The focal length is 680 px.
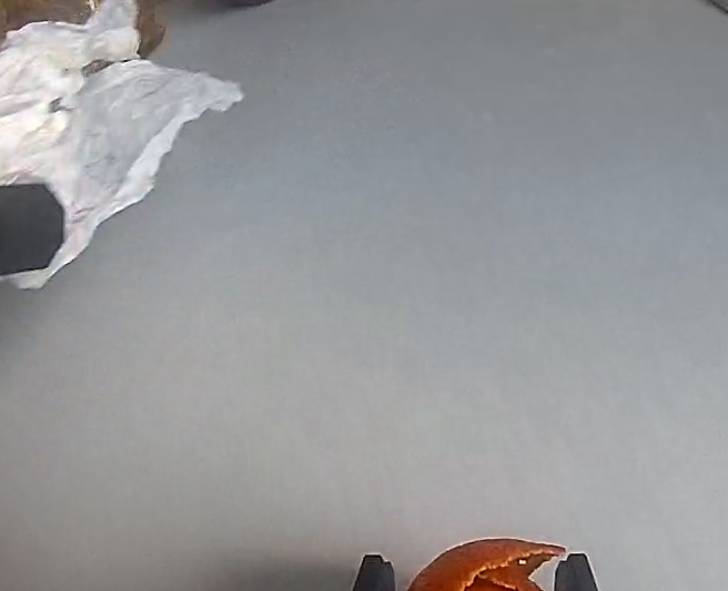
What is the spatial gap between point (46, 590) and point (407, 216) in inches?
5.91

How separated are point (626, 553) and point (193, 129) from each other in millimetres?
217

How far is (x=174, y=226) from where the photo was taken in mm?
228

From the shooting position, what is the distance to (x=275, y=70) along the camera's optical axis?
276 mm

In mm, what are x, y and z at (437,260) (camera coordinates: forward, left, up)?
(196, -21, 10)

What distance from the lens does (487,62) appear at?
25.4cm

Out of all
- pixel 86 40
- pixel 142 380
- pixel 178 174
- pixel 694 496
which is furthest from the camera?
pixel 178 174

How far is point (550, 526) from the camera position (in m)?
0.143

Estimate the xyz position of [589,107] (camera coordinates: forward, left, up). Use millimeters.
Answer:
(228, -77, 69)

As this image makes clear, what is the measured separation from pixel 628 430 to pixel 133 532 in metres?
0.128

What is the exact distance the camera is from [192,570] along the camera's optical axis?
153 mm

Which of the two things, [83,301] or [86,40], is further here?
[83,301]

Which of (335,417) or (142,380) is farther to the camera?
(142,380)

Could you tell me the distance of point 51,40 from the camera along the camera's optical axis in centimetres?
15.6

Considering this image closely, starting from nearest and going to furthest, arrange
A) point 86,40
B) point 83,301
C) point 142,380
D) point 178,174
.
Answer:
point 86,40, point 142,380, point 83,301, point 178,174

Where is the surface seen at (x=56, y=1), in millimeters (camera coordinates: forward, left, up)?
(277, 146, 140)

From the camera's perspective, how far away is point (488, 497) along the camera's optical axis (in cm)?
15.0

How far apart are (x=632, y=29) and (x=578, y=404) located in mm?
181

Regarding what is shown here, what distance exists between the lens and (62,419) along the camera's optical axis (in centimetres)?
18.9

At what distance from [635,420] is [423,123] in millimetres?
130

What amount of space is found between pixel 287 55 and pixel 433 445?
0.192 metres

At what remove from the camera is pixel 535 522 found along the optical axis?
14.4cm

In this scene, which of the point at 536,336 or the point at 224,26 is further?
the point at 224,26
